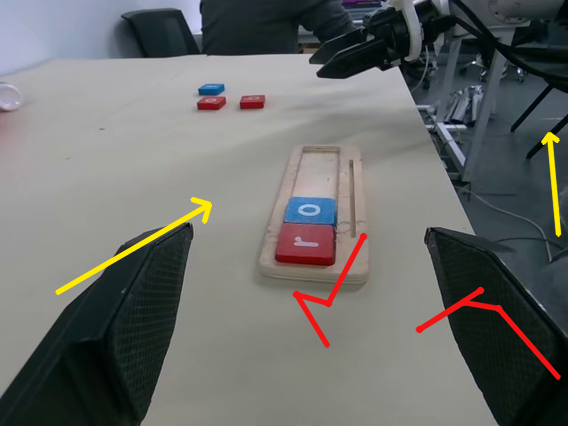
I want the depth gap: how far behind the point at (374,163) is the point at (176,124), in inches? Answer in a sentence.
The camera's distance to the point at (176,124) is greater than its distance to the point at (374,163) by 4 in.
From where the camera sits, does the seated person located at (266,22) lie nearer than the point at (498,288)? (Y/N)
N
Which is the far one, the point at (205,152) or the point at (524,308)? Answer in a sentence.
Of the point at (205,152) and the point at (524,308), the camera is farther from the point at (205,152).
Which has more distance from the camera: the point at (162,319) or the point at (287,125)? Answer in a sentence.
Measured from the camera, the farther of the point at (287,125) and the point at (162,319) is the point at (287,125).
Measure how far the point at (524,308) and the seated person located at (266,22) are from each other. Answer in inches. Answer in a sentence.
The vector from the point at (524,308) to the seated person located at (266,22) has a length of 39 in.
